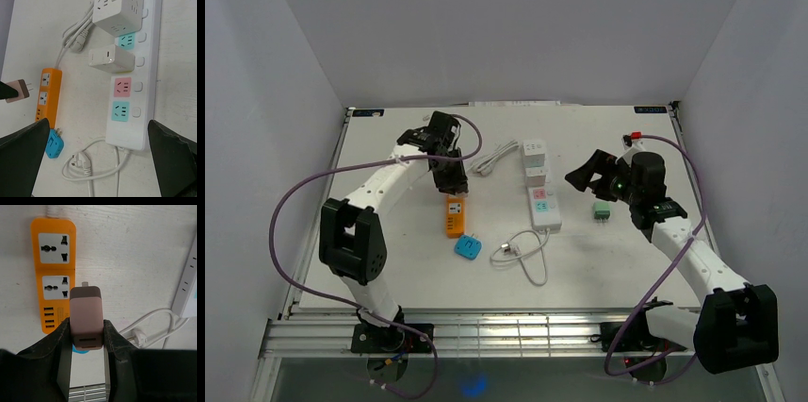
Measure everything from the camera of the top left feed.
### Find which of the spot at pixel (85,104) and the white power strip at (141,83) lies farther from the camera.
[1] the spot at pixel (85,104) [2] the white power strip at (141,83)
1

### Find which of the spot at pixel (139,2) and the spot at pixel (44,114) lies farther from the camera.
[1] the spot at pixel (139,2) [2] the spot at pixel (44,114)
2

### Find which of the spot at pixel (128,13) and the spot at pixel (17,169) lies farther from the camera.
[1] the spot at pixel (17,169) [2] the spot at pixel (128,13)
2

